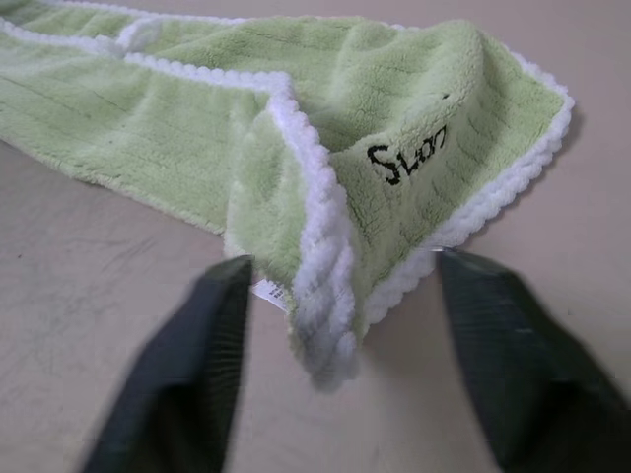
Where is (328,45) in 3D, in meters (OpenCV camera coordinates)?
(0.010, -0.101, 0.206)

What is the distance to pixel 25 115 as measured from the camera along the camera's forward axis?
212 mm

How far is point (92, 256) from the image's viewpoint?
17.1cm

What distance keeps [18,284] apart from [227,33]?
16.2cm

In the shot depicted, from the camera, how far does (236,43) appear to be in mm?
210

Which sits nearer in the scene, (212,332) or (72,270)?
(212,332)

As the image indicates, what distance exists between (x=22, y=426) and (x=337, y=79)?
0.634 ft

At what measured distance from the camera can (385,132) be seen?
0.133 metres

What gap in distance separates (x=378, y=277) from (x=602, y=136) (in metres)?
0.123

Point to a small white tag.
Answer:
(267, 291)

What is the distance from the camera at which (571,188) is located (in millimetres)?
156

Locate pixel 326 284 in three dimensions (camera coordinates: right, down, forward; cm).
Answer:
(0.4, 1.1, 8.8)

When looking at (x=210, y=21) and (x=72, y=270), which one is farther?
(x=210, y=21)

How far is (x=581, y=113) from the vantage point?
17.5cm

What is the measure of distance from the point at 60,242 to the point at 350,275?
0.153 m

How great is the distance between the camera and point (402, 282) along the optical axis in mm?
138

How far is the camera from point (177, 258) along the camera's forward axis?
0.535ft

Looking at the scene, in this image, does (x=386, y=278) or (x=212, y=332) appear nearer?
(x=212, y=332)
